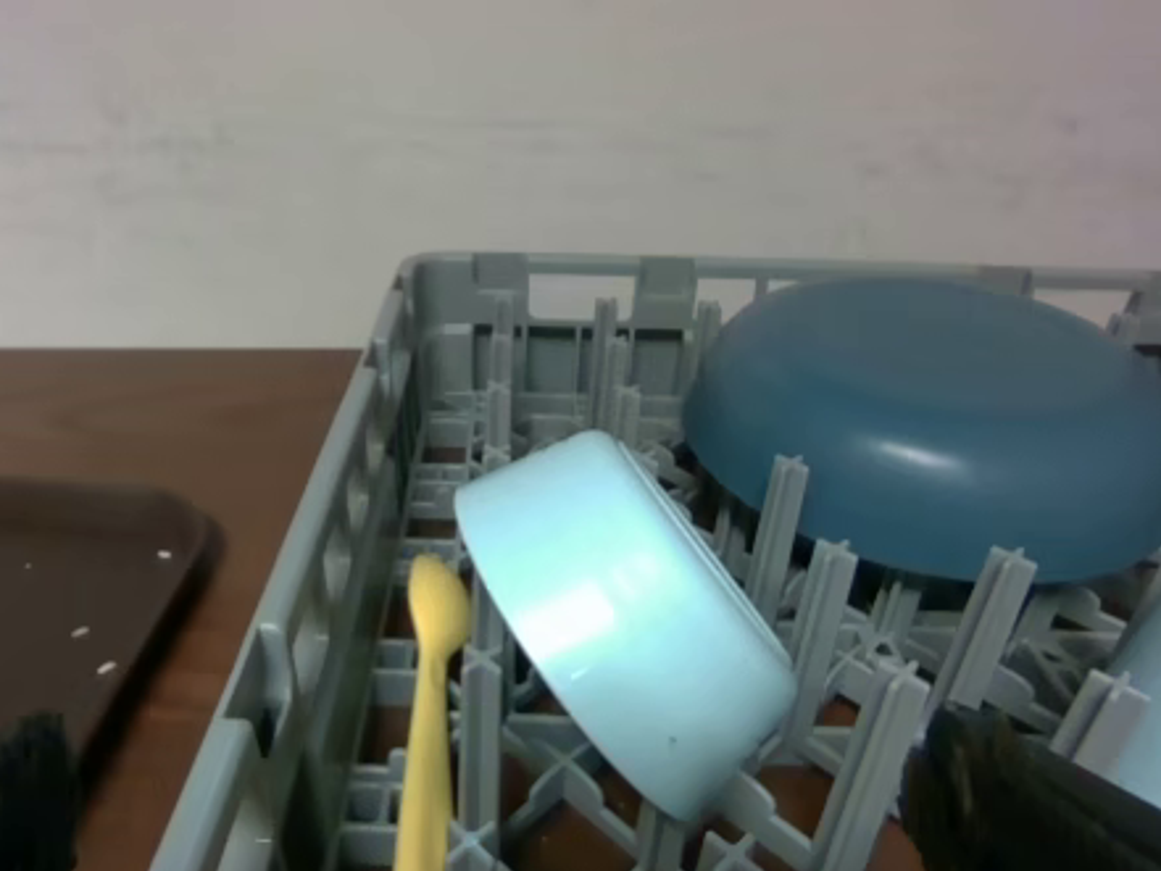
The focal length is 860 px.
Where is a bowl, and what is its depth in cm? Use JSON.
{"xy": [641, 632], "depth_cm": 20.7}
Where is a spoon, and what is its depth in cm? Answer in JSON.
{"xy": [438, 596], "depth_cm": 32.5}
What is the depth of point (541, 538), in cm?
22.1
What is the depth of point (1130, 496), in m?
0.299
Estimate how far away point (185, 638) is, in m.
0.357
